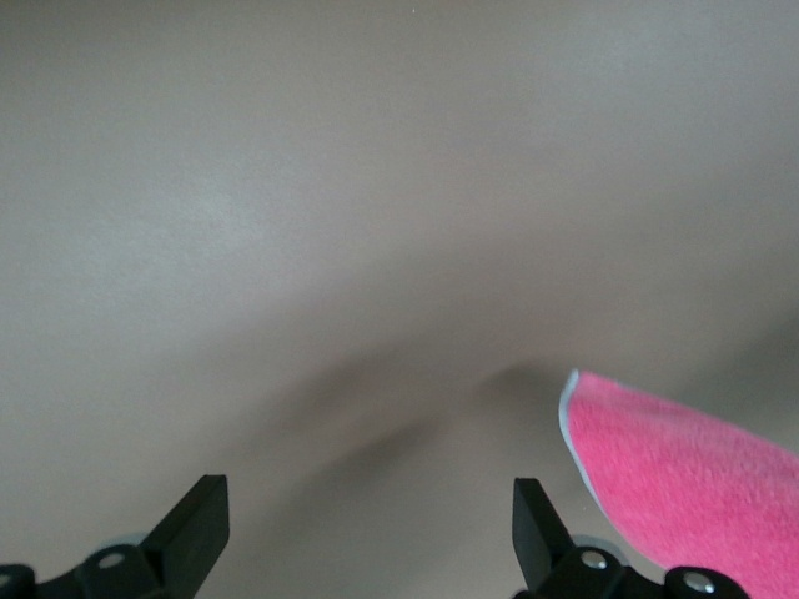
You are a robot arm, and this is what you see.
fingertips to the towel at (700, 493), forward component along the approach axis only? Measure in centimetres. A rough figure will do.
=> 10 centimetres forward.
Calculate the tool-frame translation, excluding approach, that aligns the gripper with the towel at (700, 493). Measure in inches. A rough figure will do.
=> It's 7 inches right and 2 inches down in the gripper's frame.
